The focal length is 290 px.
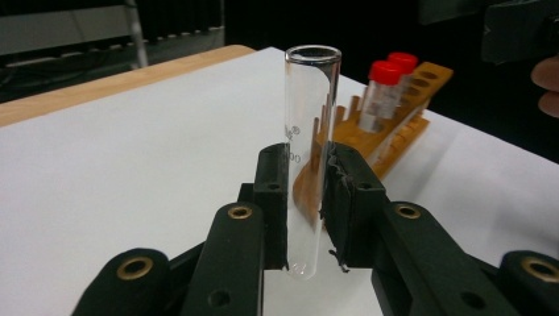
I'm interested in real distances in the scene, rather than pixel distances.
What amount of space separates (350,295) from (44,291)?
8.18 inches

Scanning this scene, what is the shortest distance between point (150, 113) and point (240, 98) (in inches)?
4.81

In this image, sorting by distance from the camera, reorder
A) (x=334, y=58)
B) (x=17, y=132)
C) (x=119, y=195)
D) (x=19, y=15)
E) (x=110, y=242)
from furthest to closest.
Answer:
(x=19, y=15), (x=17, y=132), (x=119, y=195), (x=110, y=242), (x=334, y=58)

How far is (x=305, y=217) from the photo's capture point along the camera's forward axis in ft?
0.31

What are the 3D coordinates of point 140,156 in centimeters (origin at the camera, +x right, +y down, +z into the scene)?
(-14.5, -0.3, 29.7)

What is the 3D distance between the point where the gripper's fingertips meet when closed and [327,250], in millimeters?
140

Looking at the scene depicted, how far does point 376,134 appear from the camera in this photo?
0.710 feet

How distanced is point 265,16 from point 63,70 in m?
1.31

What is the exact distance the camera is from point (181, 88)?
0.41 meters

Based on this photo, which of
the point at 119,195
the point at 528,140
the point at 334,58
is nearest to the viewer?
the point at 334,58

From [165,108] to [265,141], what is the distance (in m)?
0.14

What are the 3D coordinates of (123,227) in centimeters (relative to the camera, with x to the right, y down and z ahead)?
(-12.7, 5.6, 23.1)

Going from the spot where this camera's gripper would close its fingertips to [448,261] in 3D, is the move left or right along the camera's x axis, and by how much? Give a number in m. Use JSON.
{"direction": "right", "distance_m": 0.022}

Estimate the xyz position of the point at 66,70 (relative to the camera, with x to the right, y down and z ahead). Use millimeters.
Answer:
(-1278, -530, 1702)

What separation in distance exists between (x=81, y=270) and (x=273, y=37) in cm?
123.6

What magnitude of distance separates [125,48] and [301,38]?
4.928 ft

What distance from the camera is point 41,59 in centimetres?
173.0

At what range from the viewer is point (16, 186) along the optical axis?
0.25 m

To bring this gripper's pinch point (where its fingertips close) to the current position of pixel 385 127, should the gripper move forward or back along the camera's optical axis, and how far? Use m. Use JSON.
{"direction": "forward", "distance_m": 0.113}

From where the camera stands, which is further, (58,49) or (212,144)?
(58,49)

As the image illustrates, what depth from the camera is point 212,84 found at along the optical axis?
1.423 feet

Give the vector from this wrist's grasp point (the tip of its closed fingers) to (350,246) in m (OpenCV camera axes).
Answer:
(0.010, 0.018, -0.032)

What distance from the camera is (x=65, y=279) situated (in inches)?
7.69

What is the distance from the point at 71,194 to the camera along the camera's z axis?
251mm

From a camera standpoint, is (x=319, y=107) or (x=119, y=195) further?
(x=119, y=195)

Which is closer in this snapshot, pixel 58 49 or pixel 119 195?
pixel 119 195

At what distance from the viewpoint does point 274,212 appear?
3.08 inches
